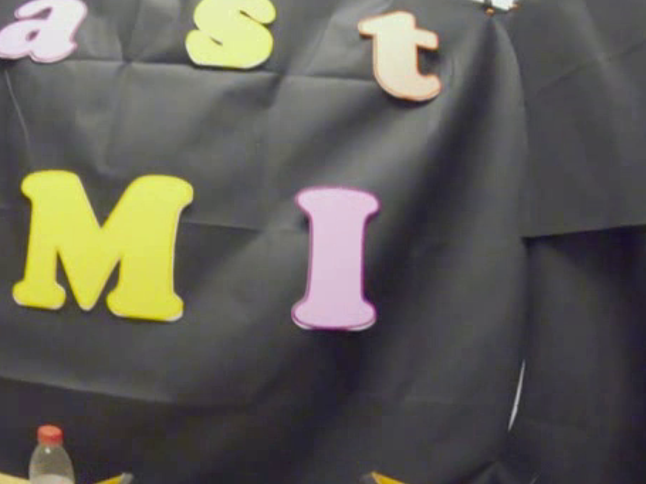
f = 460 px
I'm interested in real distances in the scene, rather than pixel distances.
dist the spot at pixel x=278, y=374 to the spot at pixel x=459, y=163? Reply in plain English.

Straight line: 61.8 centimetres.

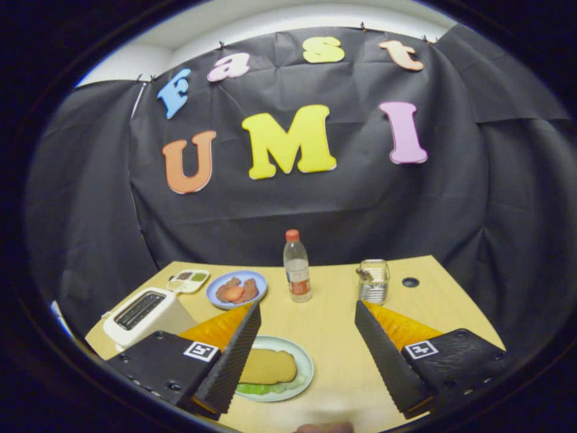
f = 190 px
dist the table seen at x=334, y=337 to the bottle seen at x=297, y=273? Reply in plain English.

Straight line: 20.8 centimetres.

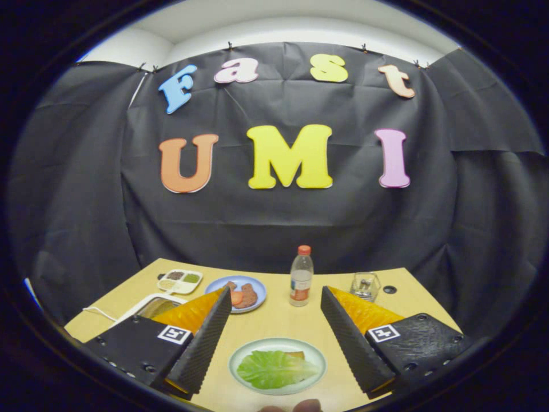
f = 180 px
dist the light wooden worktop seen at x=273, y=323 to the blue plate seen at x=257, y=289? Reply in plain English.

Straight line: 17.2 centimetres.

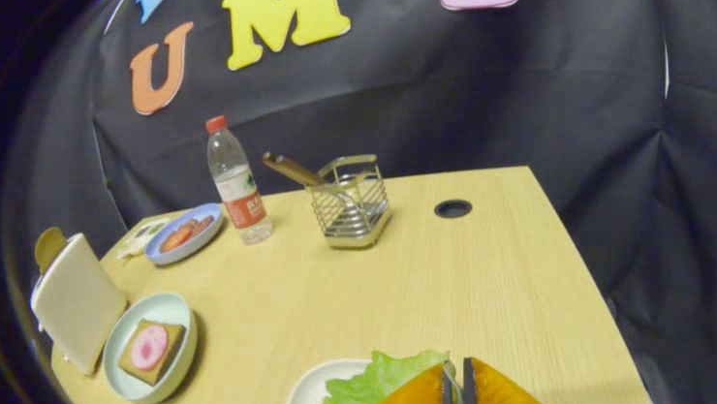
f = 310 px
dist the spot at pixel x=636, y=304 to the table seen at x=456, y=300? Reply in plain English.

Straight line: 77.7 centimetres.

